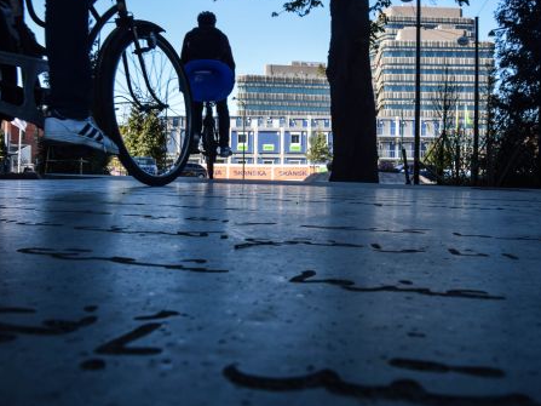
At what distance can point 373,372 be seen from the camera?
1.61 feet

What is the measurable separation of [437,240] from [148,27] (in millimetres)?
2812

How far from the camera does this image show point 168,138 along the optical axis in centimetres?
527

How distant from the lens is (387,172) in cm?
2509

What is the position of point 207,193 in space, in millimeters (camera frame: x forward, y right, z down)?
(3478, -347, -53)

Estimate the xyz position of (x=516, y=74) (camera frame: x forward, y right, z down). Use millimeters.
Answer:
(14546, 5722, -2987)

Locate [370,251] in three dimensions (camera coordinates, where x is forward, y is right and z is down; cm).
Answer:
(125, 20, 10)

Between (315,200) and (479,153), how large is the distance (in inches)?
250

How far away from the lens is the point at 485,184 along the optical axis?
329 inches

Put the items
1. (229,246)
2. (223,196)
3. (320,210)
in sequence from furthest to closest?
(223,196)
(320,210)
(229,246)

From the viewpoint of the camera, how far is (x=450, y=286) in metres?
0.88

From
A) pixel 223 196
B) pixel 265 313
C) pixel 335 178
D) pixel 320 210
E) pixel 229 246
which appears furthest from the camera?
pixel 335 178

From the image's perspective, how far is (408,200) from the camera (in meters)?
3.24

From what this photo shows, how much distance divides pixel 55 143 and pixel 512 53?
1406 cm

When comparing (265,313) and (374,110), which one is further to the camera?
(374,110)

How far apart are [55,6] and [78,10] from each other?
0.29ft

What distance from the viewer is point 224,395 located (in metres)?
0.43

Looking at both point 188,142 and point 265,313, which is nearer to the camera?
point 265,313

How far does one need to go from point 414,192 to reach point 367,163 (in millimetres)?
4985

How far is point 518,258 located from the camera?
1186 millimetres

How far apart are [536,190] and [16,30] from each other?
402 centimetres

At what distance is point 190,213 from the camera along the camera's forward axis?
6.80ft

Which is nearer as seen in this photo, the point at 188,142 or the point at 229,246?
the point at 229,246
